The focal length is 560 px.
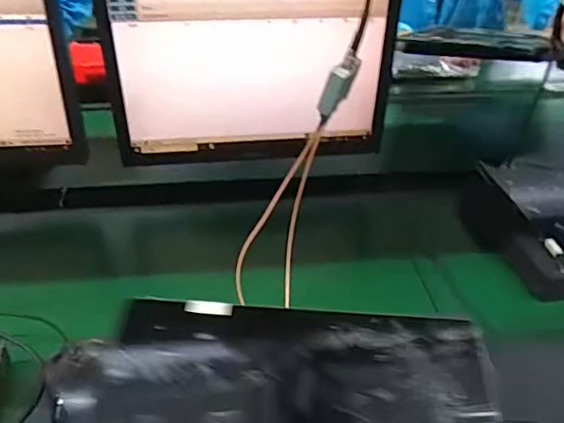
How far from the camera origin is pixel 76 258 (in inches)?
33.72

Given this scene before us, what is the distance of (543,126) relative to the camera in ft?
4.034

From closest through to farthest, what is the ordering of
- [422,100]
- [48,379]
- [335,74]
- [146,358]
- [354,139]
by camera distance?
[335,74] < [48,379] < [146,358] < [354,139] < [422,100]

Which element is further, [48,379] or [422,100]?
[422,100]

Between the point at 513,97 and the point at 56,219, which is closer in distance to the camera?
the point at 56,219

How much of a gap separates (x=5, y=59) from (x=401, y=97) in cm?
73.7

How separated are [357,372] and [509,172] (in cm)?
35.1

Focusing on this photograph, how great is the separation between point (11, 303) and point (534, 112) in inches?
43.47

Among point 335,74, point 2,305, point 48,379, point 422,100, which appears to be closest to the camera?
point 335,74

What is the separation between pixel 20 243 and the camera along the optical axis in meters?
0.835

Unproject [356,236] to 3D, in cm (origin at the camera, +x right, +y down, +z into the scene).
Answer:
(11.2, 3.8, 83.0)

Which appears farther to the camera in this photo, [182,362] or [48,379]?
[182,362]

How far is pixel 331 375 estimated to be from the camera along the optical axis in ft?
2.472

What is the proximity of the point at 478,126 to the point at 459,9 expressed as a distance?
0.293m

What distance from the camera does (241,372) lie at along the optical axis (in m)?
0.758

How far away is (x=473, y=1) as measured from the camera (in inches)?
51.88

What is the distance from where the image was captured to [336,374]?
75.0 cm

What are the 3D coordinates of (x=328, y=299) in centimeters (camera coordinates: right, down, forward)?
(6.9, 13.1, 82.8)

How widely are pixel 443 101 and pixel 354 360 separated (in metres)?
0.729

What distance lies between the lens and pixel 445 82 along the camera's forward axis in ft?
3.926

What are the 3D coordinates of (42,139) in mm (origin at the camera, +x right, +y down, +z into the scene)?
(-308, -92, 722)

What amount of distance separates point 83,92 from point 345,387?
0.543m

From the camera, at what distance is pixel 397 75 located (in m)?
1.149
